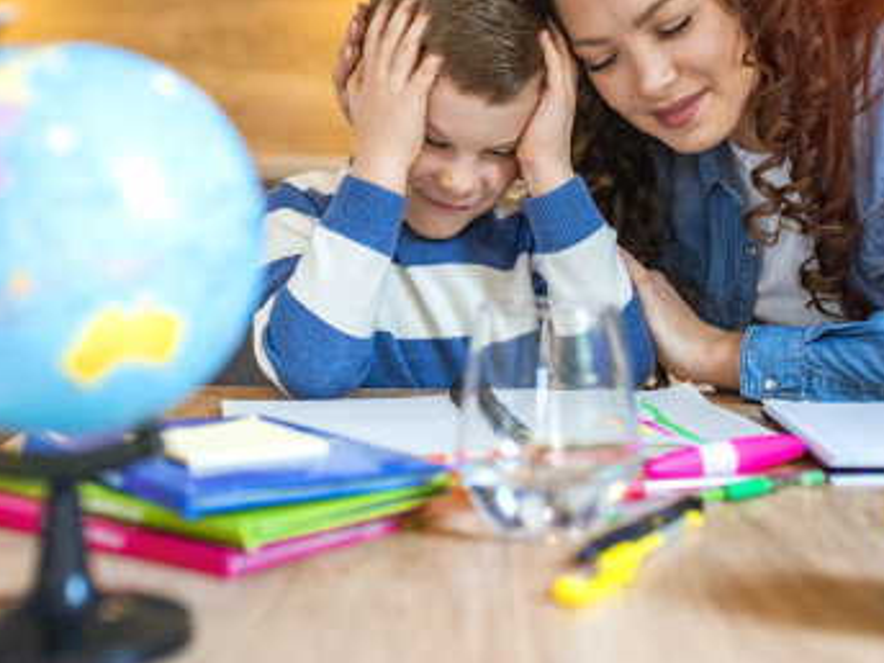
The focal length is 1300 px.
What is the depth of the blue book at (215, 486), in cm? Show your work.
Opposite edges: (23, 443), (442, 475)
Physical size parallel to the image plane ≈ 21.9 cm
Size in the image = √((442 - 23)² + (475 - 443)²) = 420 px
Distance from the camera = focal length × physical size / size in the image = 1300 × 21.9 / 420 = 67.8 cm
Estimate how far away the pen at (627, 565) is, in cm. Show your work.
Opposite edges: (552, 599), (704, 521)
Physical size parallel to the image plane ≈ 8.1 cm
Size in the image = √((704 - 552)² + (599 - 521)²) = 171 px
Distance from the camera = focal length × physical size / size in the image = 1300 × 8.1 / 171 = 61.6 cm
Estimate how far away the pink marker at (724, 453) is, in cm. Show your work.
Opposite edges: (644, 464), (806, 449)
Physical size parallel to the image plane ≈ 10.4 cm
Size in the image = √((806 - 644)² + (464 - 449)²) = 163 px
Distance from the camera = focal length × physical size / size in the image = 1300 × 10.4 / 163 = 82.9 cm
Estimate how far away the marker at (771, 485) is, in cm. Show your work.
Opposite edges: (699, 497), (826, 475)
Physical size parallel to the image plane ≈ 7.9 cm
Size in the image = √((826 - 699)² + (497 - 475)²) = 129 px
Distance from the camera = focal length × physical size / size in the image = 1300 × 7.9 / 129 = 79.6 cm
